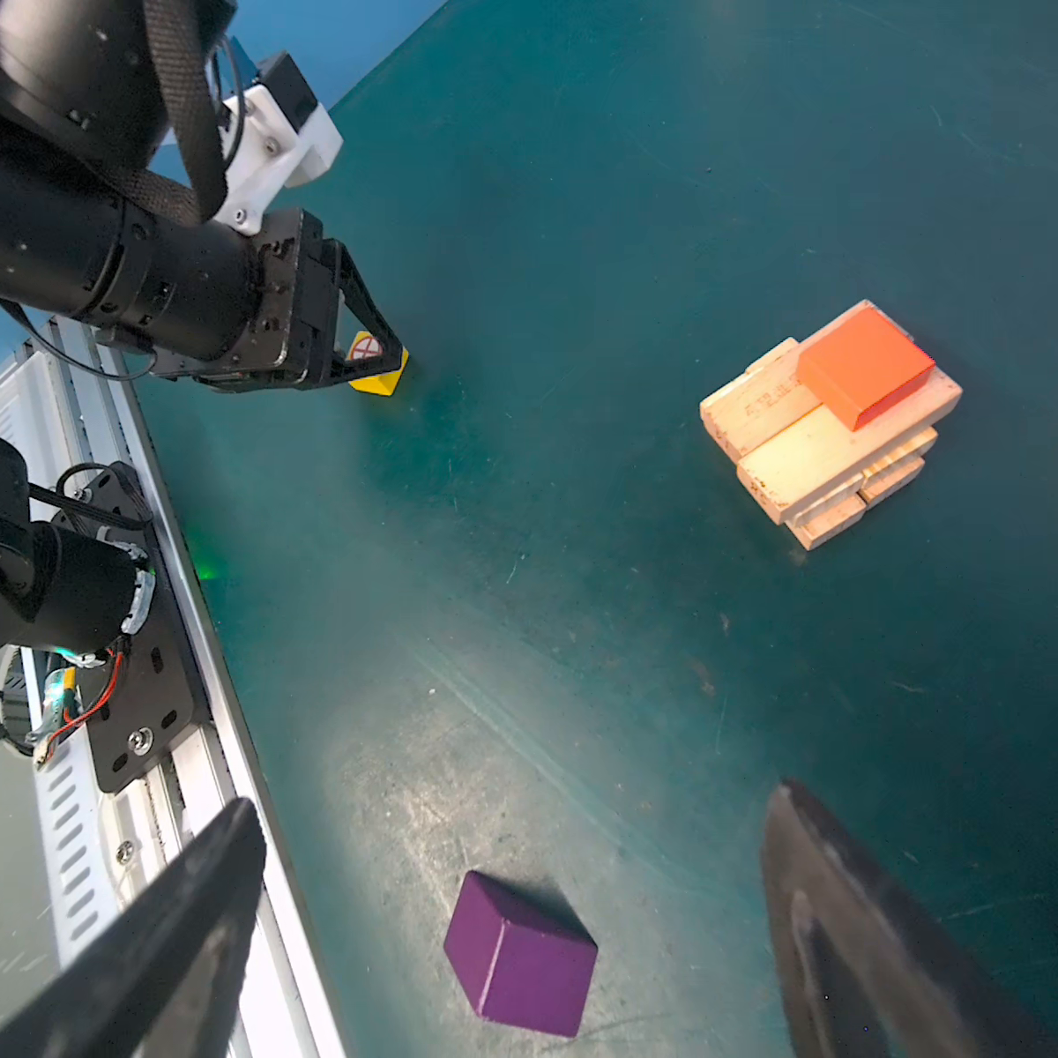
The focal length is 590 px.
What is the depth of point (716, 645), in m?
0.247
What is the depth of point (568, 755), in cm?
25.2
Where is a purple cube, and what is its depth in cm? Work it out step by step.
Location: (521, 960)
Edges: (447, 935), (591, 979)
Span in the image = sqrt((591 - 447)**2 + (979 - 935)**2) = 151 px
Real span ~ 5.6 cm
Depth = focal length * real span / span in the image = 590 * 5.6 / 151 = 21.9 cm
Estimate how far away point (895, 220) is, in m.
0.288
